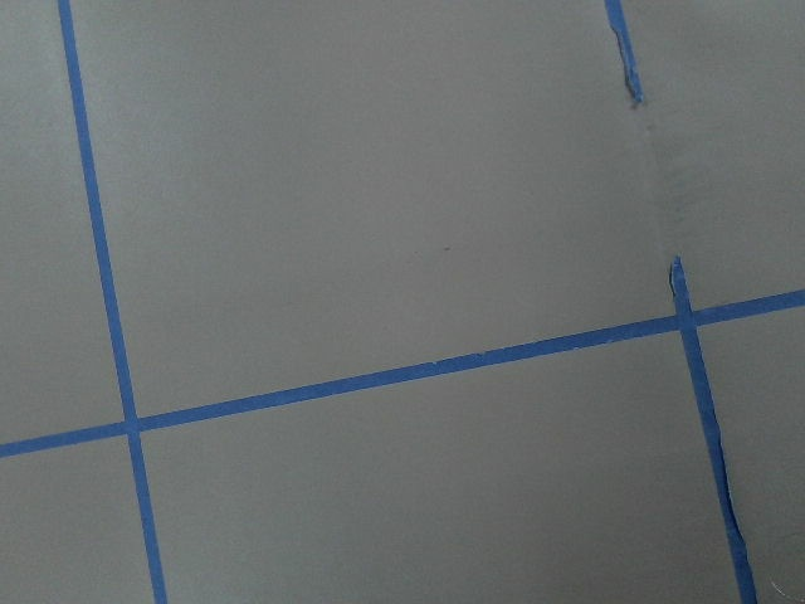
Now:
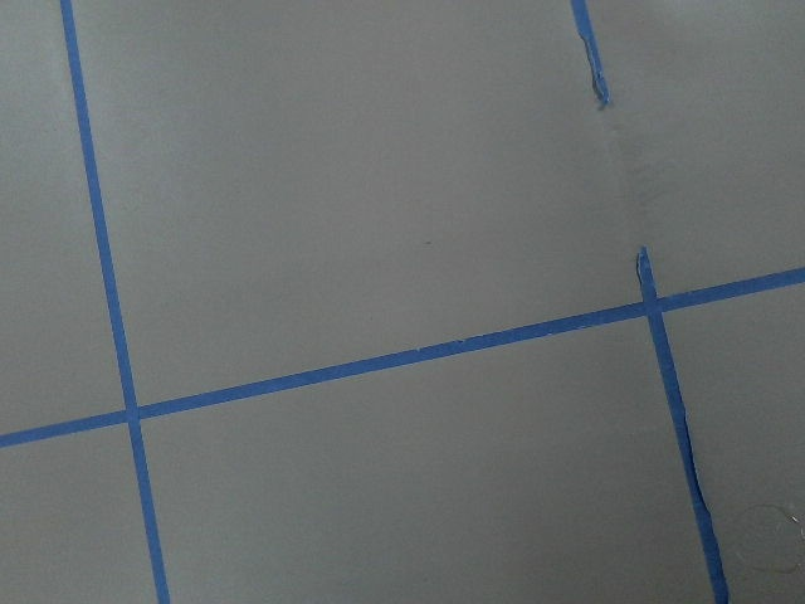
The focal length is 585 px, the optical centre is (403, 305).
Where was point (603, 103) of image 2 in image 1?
[636, 101]
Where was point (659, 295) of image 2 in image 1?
[694, 308]
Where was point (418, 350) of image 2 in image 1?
[435, 363]
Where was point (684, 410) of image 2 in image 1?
[719, 431]
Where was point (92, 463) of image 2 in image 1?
[90, 477]
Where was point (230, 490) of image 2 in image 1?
[235, 507]
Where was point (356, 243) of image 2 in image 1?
[370, 248]
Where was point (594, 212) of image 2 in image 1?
[625, 218]
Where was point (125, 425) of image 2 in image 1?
[124, 438]
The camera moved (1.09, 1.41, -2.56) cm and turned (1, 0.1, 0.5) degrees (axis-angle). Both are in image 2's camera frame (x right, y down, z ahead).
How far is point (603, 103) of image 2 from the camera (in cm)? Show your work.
In image 1: (636, 101)
Lens distortion: small
With the camera's turn undone = (636, 101) rotated by (-1, -0.1, -0.5) degrees = (632, 111)
Parallax in x = 632 - 603 = 29 px
Pixels from centre = 632 - 403 = 229 px
Depth = (focal length * move right - pixels from centre * move ahead) / parallax = (585 * 1.09 - 229 * (-2.56)) / 29 = (637.65 - (-586.24)) / 29 = 1223.89 / 29 = 42.2 cm
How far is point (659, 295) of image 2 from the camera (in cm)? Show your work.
In image 1: (694, 308)
Lens distortion: small
With the camera's turn undone = (694, 308) rotated by (-1, -0.1, -0.5) degrees = (693, 316)
Parallax in x = 693 - 659 = 34 px
Pixels from centre = 693 - 403 = 290 px
Depth = (focal length * move right - pixels from centre * move ahead) / parallax = (585 * 1.09 - 290 * (-2.56)) / 34 = (637.65 - (-742.4)) / 34 = 1380.05 / 34 = 40.6 cm
